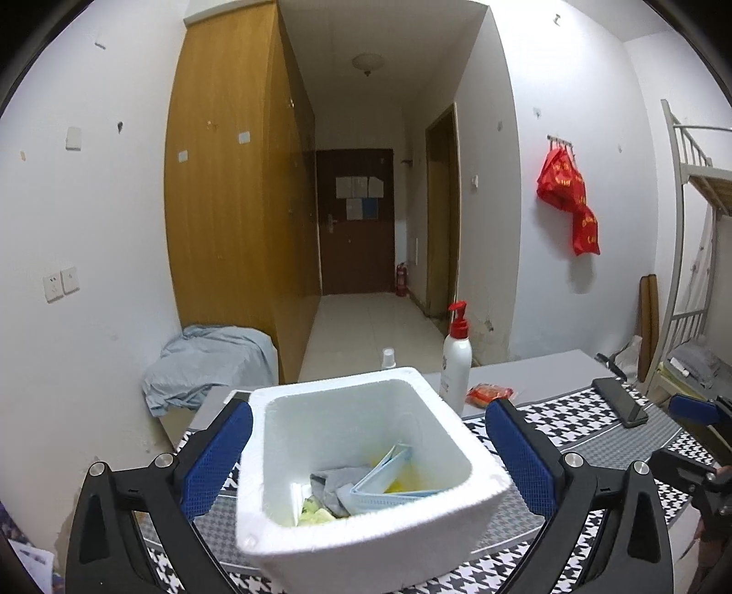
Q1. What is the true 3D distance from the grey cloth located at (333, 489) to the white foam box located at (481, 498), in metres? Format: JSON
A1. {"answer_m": 0.18}

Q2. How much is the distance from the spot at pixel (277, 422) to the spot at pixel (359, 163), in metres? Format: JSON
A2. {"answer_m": 3.89}

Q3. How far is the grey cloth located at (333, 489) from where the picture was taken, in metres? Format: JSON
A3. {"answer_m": 0.26}

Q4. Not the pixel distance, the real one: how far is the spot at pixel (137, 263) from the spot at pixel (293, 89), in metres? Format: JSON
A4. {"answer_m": 1.76}

